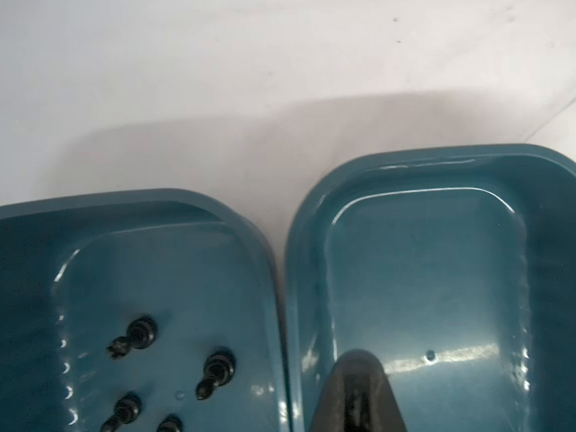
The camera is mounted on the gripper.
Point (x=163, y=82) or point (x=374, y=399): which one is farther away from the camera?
point (x=163, y=82)
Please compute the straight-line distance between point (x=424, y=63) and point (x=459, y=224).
4.1in
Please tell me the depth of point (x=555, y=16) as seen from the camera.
7.6in
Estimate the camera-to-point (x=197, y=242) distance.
9.3in
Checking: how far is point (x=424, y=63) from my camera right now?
8.2in
